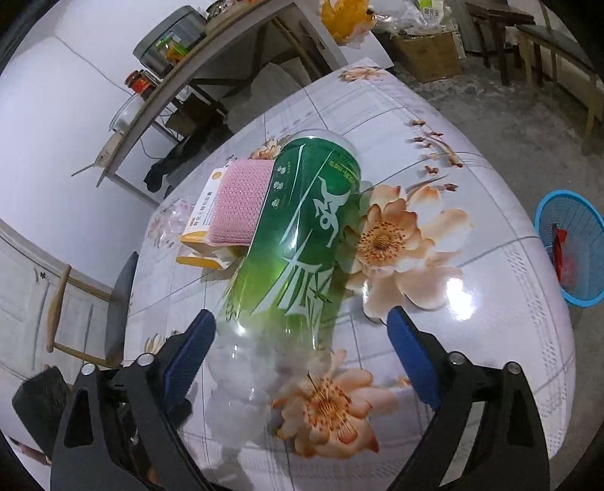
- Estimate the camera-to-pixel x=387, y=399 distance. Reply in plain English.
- 11.1 cm.
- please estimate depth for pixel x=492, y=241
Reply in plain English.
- It's about 11.3 cm away.
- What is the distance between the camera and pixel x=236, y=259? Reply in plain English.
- I'd estimate 25.0 cm.
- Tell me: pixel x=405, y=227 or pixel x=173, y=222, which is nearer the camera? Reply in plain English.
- The closer one is pixel x=405, y=227.
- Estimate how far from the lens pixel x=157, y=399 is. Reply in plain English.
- About 5.1 cm.
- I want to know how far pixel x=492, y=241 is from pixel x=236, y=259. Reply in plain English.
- Just about 23.9 cm.
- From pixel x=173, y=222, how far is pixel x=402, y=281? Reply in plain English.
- Straight line: 32.3 cm.
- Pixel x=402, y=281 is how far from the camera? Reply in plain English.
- Roughly 14.2 cm from the viewpoint.
